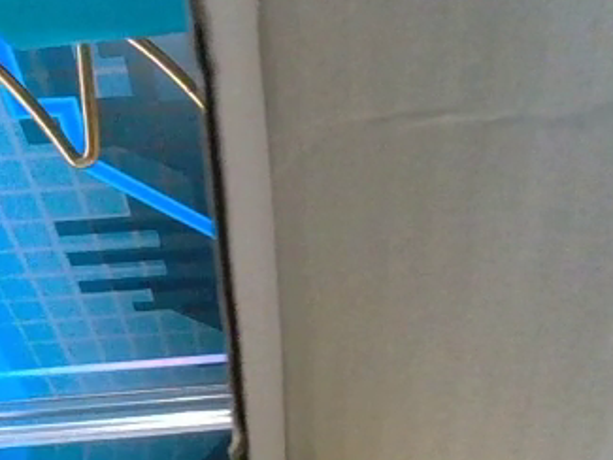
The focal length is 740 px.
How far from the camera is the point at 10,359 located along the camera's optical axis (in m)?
0.776

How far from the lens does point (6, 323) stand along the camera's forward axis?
0.726m

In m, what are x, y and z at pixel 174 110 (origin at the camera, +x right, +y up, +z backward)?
(-0.096, 0.086, -0.538)

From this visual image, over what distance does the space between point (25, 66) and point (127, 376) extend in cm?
43.1

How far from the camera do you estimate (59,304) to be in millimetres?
710

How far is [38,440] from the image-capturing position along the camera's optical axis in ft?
2.760

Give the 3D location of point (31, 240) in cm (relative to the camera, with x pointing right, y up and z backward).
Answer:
(-24.0, -0.9, -63.4)

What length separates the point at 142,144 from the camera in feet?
1.840

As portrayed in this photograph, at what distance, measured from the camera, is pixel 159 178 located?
1.934 feet

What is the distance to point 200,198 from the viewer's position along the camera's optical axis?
61.4cm

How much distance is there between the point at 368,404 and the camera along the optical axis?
0.333ft

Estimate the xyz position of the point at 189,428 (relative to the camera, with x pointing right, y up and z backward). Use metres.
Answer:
(-0.137, -0.233, -0.848)

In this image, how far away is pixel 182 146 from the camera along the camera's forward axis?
1.858ft
